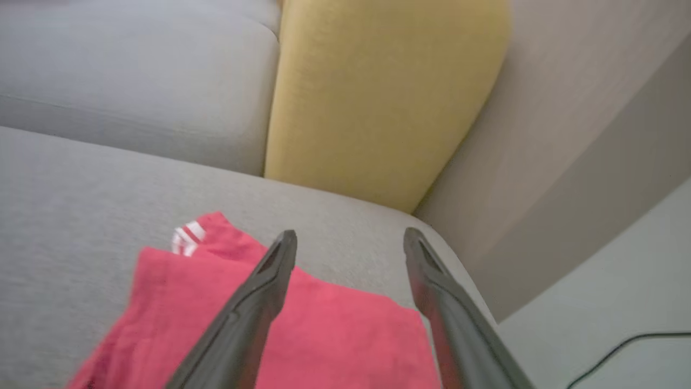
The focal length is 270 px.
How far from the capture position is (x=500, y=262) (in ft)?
1.371

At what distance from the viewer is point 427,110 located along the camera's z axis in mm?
394

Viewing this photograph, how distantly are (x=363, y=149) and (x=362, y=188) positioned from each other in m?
0.076

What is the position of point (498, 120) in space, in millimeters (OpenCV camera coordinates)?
(237, -149, 410)

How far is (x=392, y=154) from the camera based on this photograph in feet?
1.427

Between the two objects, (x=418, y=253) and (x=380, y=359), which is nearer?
(x=418, y=253)

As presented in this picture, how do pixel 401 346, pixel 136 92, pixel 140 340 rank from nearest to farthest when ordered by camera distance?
pixel 140 340 < pixel 401 346 < pixel 136 92

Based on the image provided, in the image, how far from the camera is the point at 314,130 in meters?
0.398

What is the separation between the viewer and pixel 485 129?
42.7cm

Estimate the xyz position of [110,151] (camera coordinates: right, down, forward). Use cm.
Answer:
(-26.4, -7.3, 29.1)

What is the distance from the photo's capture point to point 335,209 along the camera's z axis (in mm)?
359

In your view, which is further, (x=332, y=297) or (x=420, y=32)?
(x=420, y=32)

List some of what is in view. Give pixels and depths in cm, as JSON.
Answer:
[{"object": "beige wall", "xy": [566, 134], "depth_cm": 32.1}]

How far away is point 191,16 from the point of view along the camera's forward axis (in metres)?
0.887

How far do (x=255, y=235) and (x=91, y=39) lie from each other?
0.597 meters

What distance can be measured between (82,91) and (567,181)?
27.58 inches

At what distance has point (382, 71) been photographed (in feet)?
1.149

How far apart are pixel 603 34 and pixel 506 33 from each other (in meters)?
0.112
